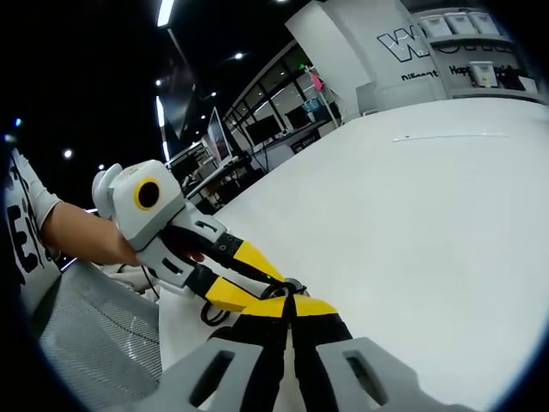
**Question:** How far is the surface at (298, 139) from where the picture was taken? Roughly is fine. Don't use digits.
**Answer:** Two thousand one hundred seventy-nine millimetres.

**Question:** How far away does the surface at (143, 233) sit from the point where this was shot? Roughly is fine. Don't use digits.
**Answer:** One hundred twenty-eight millimetres.

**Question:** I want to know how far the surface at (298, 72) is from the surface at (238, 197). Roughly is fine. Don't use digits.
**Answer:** Three thousand eight hundred eighty-six millimetres.

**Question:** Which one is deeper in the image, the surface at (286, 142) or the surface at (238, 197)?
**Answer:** The surface at (286, 142).

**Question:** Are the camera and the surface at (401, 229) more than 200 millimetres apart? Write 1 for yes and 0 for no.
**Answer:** 0

